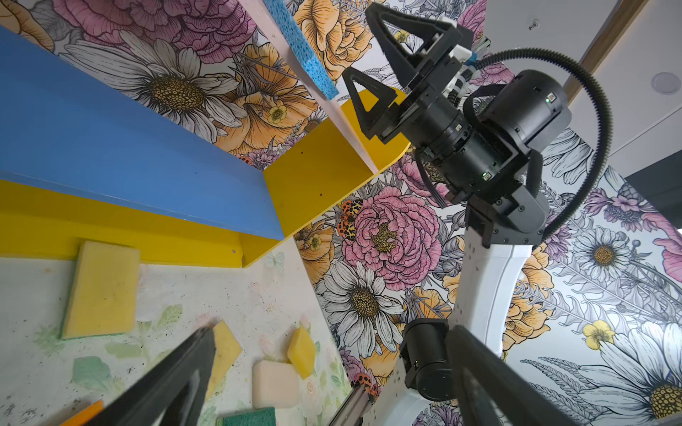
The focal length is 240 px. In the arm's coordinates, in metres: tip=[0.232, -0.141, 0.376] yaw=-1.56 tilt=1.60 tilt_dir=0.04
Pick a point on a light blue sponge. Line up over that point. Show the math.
Light blue sponge: pixel (306, 56)
Spot straight below the gripper: below the picture
Error right in the picture ~ -0.102 m
Error up in the picture ~ 0.203 m
Picture right, in the arm's axes = (cos(yaw), sin(yaw)) = (cos(-1.56), sin(-1.56)) = (0.011, -1.000)
Picture up, in the arm's axes = (-sin(yaw), cos(yaw)) = (1.000, 0.011)
Move = error right * picture right + error up * picture up = -0.102 * (0.011, -1.000) + 0.203 * (1.000, 0.011) = (0.202, 0.104) m
New position = tip + move = (0.232, -0.141) + (0.202, 0.104) = (0.434, -0.037) m
Distance to move = sqrt(0.202**2 + 0.104**2) = 0.227 m
Lined up before the move (within 0.02 m)? 0.227 >= 0.02, so no
